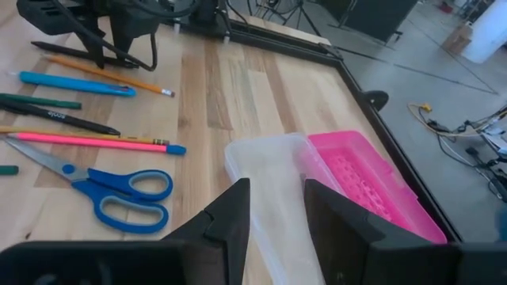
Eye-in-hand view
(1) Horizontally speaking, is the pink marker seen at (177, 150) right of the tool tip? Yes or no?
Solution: no
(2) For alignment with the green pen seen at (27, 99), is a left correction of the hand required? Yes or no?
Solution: yes
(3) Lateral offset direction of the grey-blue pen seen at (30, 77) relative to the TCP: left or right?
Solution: From what I can see, left.
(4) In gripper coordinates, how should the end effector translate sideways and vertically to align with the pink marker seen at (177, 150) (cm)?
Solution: Shift 11 cm left and 7 cm down.
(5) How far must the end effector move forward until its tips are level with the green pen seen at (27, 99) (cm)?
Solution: 21 cm ahead.
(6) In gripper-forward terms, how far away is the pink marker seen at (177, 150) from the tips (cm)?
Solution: Around 21 cm forward.
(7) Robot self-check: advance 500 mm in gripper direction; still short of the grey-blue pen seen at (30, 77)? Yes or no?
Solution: no
